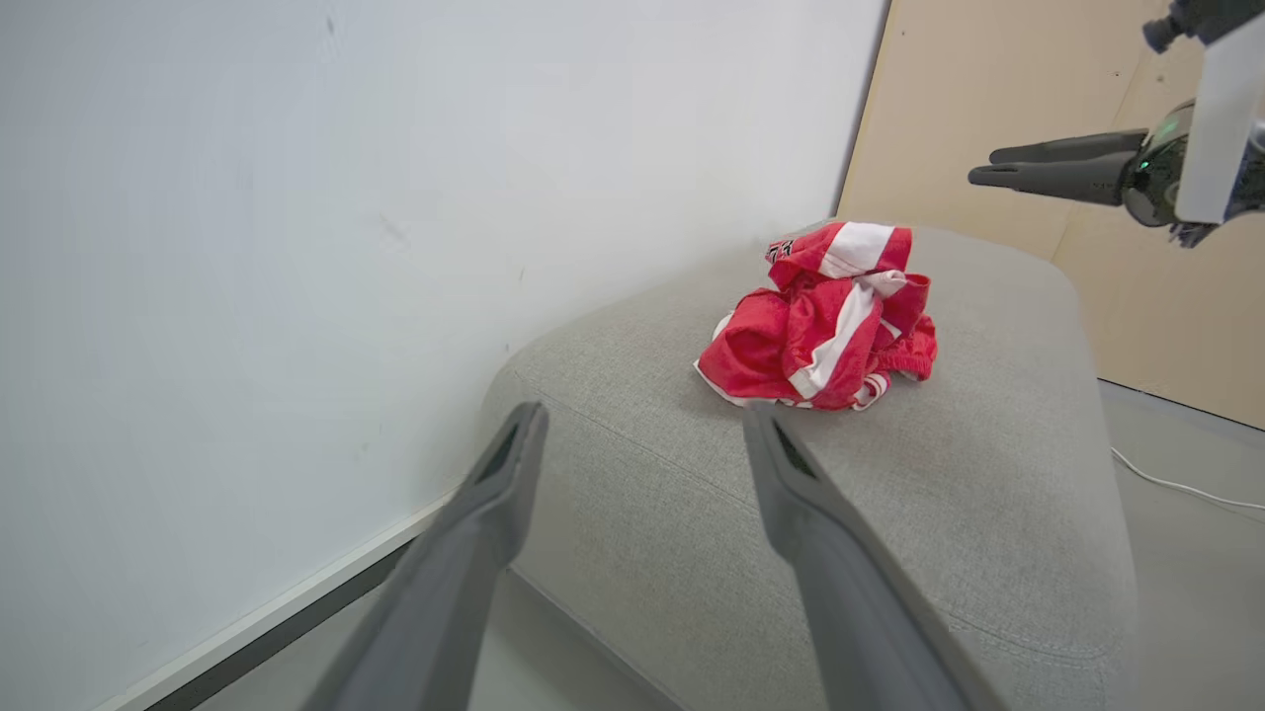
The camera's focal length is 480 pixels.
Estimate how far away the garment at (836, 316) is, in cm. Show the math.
True span ≈ 15.0 cm
Edges: (726, 316), (928, 316)
Span in pixels = 928 - 726 = 202 px
Depth = focal length · true span / span in pixels = 480 · 15.0 / 202 = 35.6 cm
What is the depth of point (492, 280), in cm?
60.7
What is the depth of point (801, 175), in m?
1.099
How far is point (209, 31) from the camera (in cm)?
31.9
